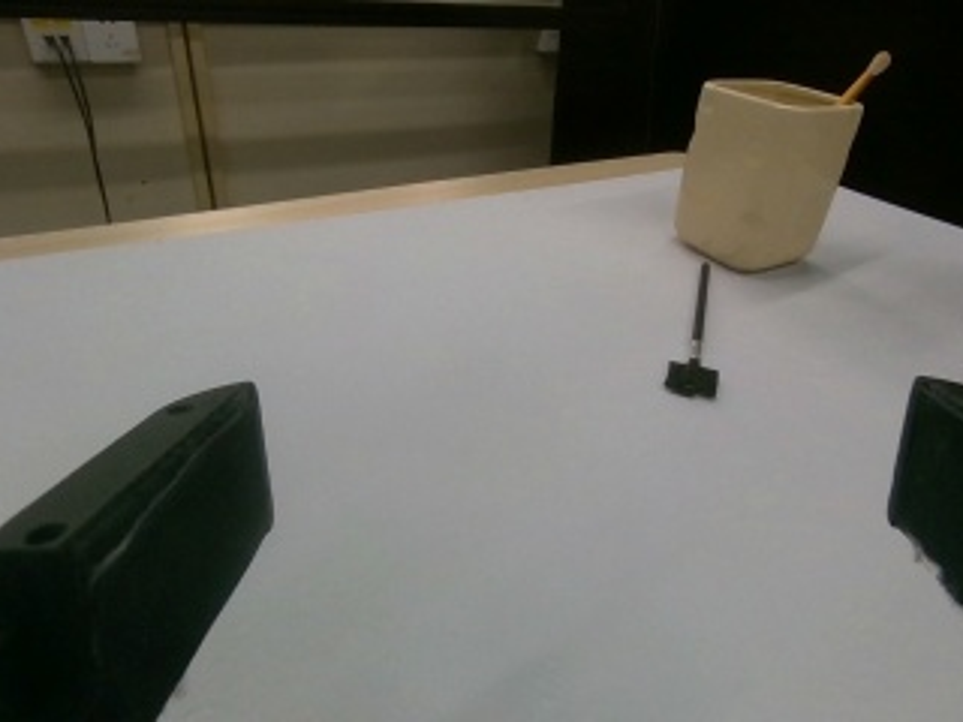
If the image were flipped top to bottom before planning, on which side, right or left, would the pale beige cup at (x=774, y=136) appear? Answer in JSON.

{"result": "right"}

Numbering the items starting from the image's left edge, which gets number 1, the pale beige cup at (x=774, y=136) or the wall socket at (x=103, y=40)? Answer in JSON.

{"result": "the wall socket"}

